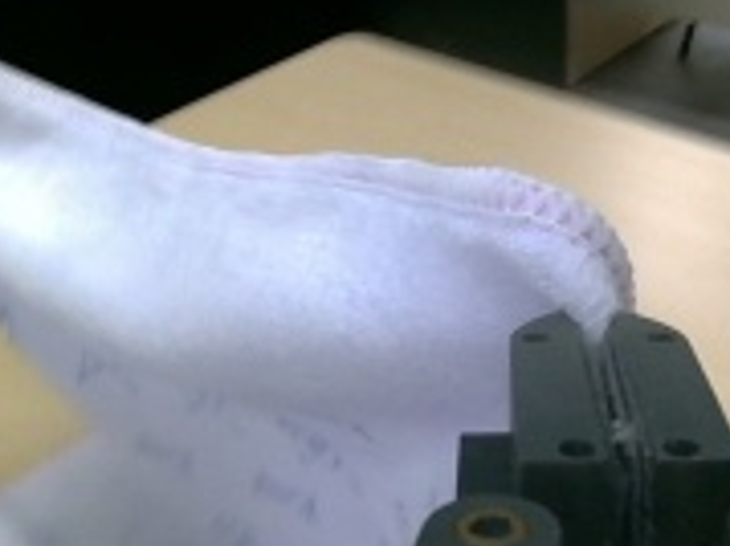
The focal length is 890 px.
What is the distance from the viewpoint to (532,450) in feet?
0.254

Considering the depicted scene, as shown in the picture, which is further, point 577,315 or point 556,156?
point 556,156

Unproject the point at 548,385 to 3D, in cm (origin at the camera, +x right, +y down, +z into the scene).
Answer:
(1.9, 1.1, 8.8)

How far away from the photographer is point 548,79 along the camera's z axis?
152.4cm

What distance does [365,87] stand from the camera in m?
0.694

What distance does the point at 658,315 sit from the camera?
0.411 metres

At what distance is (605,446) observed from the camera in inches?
3.03

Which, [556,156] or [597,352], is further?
[556,156]

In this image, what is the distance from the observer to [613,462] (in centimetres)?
7.7

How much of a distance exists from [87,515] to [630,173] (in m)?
0.343

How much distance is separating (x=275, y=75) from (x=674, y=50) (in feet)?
5.500

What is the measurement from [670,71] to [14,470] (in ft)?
6.390

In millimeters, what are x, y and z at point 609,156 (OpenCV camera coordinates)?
(151, -72, 536)

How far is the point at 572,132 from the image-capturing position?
1.867 feet

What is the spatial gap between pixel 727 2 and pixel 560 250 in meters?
1.696

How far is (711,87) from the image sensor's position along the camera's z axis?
1965 millimetres

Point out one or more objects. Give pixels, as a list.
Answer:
- cloth (242, 283)
